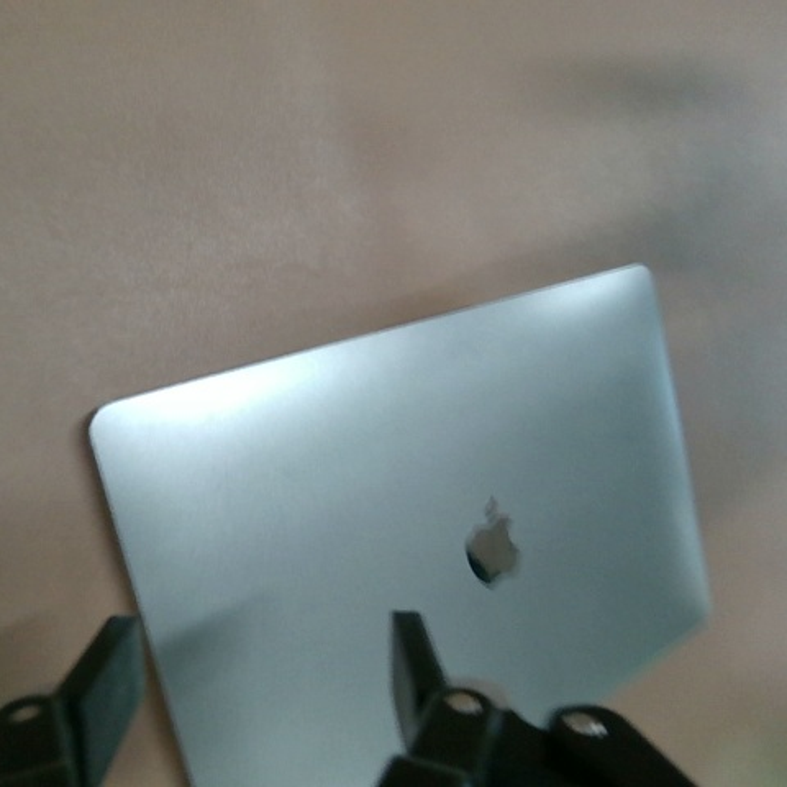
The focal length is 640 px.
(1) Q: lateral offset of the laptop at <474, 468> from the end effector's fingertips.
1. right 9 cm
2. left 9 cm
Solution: 1.
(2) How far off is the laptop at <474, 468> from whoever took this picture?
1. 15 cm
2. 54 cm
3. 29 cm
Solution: 3.
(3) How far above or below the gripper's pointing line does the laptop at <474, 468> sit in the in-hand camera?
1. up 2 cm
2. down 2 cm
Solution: 1.
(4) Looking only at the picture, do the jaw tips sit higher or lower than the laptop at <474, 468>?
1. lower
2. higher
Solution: 1.
